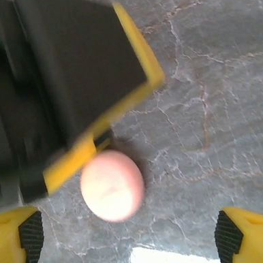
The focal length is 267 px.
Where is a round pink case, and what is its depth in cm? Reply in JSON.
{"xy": [111, 185], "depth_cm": 18.2}
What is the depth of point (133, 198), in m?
0.179
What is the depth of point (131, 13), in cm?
19.6
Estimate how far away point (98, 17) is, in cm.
9.3
